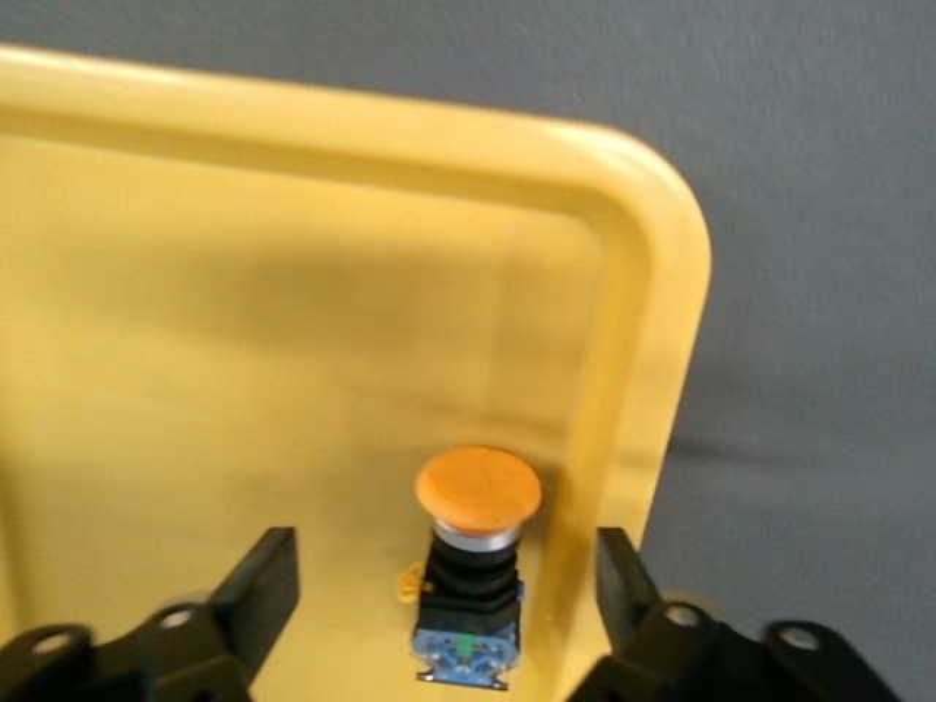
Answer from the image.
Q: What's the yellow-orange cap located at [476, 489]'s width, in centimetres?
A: 3.6 cm
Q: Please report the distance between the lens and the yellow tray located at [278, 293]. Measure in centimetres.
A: 18.7 cm
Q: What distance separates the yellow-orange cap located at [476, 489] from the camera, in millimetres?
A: 173 mm
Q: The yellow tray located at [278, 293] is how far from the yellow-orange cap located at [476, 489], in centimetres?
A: 9.1 cm
